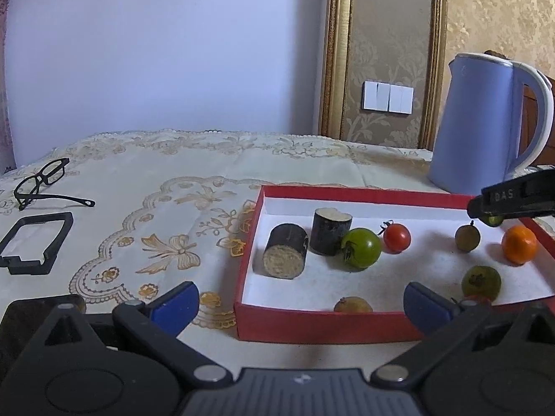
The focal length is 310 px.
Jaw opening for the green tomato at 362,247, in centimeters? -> 3.6 centimeters.
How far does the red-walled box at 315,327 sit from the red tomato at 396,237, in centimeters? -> 14.2 centimeters.
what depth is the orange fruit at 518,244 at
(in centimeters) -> 26.9 centimeters.
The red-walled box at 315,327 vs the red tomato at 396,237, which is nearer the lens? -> The red-walled box.
